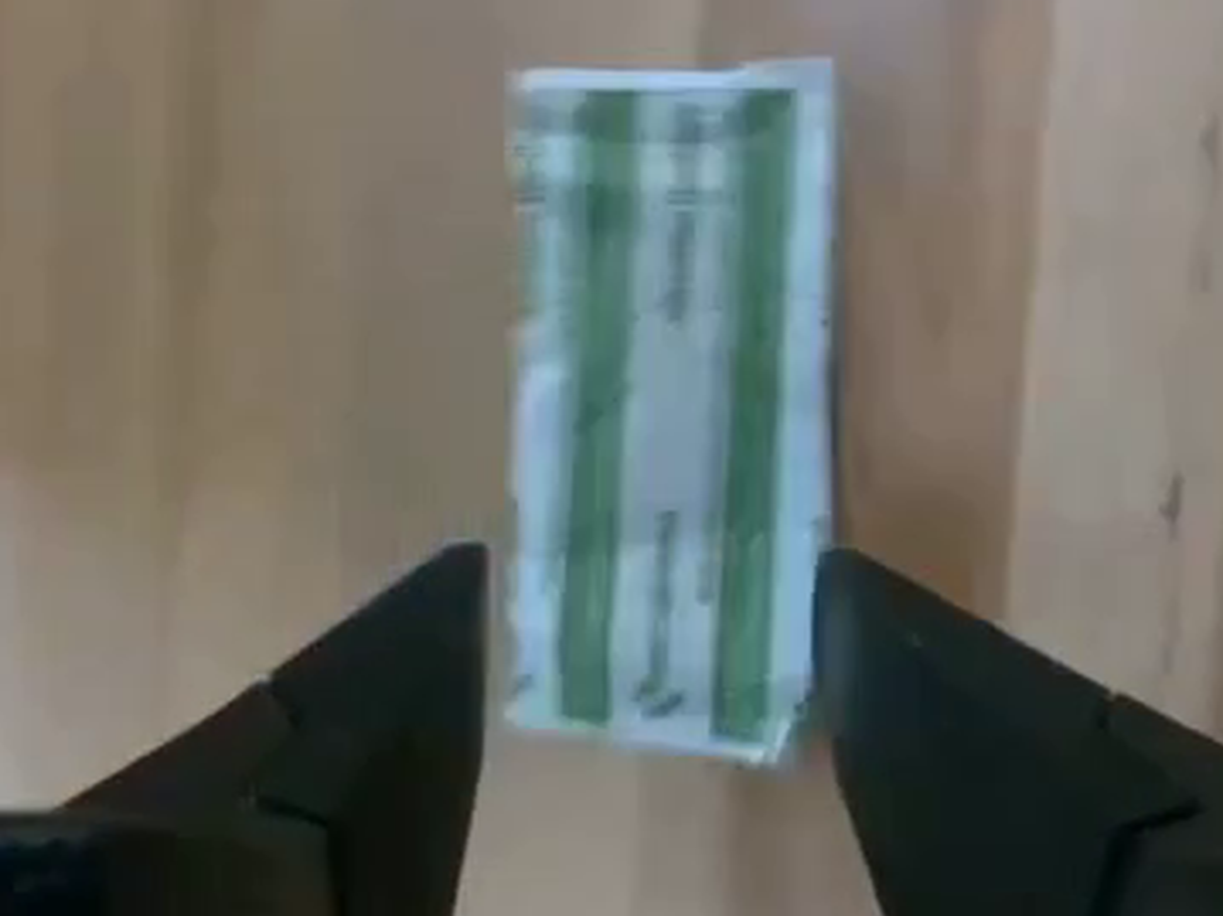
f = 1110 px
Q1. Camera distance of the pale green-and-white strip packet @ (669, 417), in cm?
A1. Approximately 14.1 centimeters.

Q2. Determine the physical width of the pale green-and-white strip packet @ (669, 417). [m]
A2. Roughly 0.041 meters.

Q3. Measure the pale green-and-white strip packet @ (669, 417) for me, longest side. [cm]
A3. Probably 8.7 centimeters.

